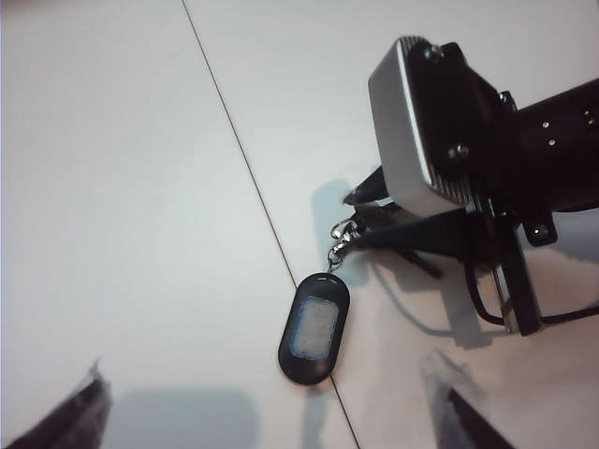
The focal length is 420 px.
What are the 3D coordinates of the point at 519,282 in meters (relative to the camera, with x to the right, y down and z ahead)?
(0.105, 0.028, 0.210)

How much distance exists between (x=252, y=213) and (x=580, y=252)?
229 mm

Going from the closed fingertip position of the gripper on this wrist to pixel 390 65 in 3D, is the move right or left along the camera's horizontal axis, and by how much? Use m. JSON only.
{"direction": "right", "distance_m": 0.041}

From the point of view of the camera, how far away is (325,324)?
0.26 meters

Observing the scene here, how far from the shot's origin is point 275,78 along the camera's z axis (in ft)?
1.21

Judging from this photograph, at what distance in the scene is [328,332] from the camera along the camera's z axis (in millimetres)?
255

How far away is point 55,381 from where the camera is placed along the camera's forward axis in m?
0.26

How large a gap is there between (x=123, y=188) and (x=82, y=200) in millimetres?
30

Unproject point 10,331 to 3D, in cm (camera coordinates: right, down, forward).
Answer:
(-19.2, 6.9, 27.5)

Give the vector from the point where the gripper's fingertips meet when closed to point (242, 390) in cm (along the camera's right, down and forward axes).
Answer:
(-3.0, 6.1, 16.1)

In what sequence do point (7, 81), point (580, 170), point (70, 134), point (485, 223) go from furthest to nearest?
point (7, 81), point (70, 134), point (485, 223), point (580, 170)

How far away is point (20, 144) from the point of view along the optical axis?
34.2 cm

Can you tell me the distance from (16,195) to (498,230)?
1.093ft

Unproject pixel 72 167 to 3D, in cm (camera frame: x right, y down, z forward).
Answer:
(-18.2, -4.5, 33.1)

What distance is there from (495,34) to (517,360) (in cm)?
28.8

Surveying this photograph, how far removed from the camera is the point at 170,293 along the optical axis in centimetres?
28.4

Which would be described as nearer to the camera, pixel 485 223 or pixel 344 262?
pixel 485 223

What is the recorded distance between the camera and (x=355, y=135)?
339 mm

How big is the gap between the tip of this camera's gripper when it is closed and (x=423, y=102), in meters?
0.11

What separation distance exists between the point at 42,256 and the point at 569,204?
1.067ft

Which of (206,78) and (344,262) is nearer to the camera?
(344,262)

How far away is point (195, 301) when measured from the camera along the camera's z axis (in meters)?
0.28

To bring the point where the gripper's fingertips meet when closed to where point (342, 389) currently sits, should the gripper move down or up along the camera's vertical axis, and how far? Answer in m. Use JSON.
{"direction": "down", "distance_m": 0.060}

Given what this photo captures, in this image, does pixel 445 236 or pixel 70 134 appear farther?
pixel 70 134

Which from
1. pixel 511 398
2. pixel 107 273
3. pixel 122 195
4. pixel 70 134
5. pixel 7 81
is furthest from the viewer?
pixel 7 81

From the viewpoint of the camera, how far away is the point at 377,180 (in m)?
0.25

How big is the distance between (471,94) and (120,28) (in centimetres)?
35.8
